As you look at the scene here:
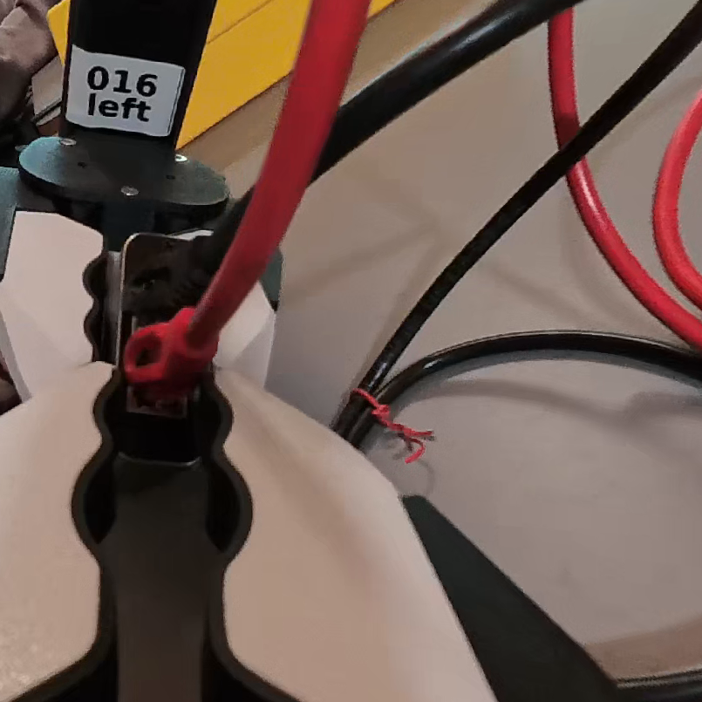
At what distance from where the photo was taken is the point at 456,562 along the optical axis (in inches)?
3.53

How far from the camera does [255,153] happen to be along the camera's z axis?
0.456 m

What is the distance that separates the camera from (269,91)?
1.707 ft

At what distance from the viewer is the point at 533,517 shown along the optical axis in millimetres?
203

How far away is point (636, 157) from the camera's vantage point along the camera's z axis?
0.997 ft

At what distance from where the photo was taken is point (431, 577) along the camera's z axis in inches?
3.41

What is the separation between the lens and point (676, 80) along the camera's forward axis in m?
0.331

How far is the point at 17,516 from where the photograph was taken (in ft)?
0.265

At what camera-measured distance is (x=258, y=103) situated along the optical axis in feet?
1.676
